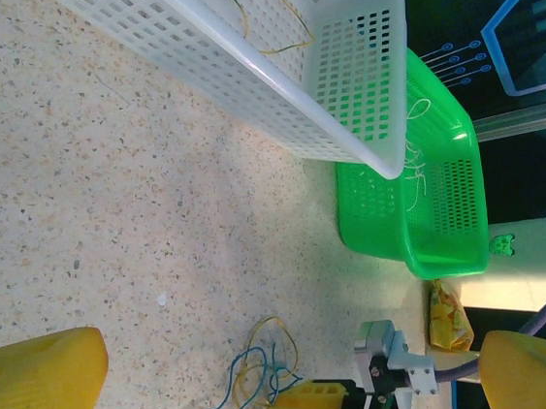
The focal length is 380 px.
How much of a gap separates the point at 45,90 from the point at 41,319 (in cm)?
13.2

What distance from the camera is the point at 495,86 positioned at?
0.714 m

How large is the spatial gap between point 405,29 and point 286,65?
137mm

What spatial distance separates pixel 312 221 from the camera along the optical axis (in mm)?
415

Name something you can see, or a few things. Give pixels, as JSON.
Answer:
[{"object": "cables", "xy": [257, 366]}]

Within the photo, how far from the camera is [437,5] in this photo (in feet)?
1.813

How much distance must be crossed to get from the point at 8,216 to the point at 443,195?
25.62 inches

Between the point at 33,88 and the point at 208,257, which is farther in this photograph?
the point at 208,257

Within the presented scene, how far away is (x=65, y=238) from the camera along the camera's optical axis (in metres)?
0.224

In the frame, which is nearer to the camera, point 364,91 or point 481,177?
point 364,91

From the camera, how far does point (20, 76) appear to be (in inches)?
8.58

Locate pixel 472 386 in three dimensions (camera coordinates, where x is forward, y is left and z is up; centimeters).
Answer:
(71.5, -39.3, -35.7)

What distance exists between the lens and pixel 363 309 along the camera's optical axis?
18.72 inches

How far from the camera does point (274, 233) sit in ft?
1.200

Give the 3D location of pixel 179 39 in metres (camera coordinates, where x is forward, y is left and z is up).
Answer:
(0.227, 0.055, 0.098)

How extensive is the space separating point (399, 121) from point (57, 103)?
28.8 centimetres

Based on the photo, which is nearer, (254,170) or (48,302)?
(48,302)

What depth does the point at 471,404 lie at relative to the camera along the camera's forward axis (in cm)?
70.5
